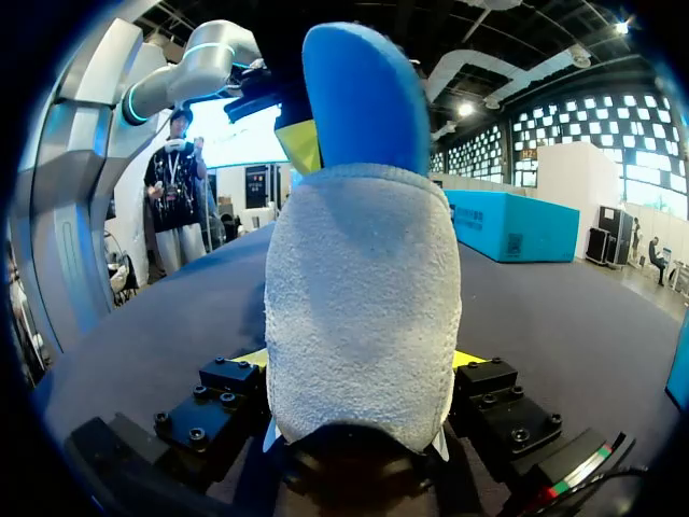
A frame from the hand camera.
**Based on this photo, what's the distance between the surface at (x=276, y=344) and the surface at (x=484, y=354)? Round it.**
17 centimeters

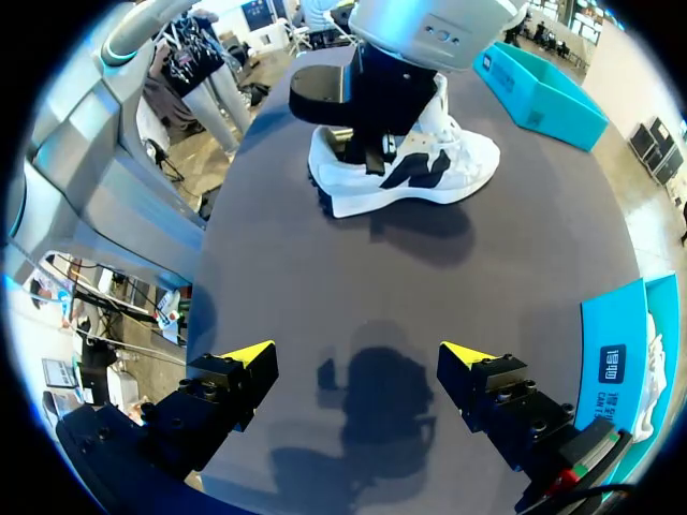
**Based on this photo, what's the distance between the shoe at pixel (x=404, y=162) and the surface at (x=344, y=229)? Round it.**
12 centimeters

